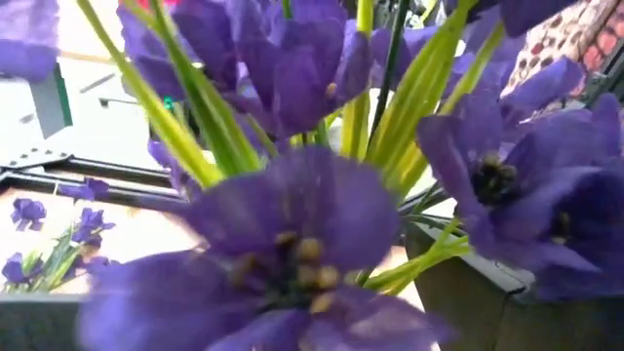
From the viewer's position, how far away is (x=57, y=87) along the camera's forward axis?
1229 millimetres

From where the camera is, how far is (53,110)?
1.279m

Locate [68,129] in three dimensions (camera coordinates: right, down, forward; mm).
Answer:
(-431, -86, 549)

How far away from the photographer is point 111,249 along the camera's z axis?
14.49 inches

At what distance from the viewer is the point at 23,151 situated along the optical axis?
452 millimetres

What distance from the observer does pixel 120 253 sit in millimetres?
366

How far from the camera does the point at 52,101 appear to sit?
1.256 metres

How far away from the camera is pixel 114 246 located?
37.3cm

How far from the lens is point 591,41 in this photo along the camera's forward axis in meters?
2.016

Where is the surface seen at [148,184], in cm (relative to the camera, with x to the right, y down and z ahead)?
(-24.2, 1.0, 46.0)

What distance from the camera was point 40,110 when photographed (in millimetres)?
1276
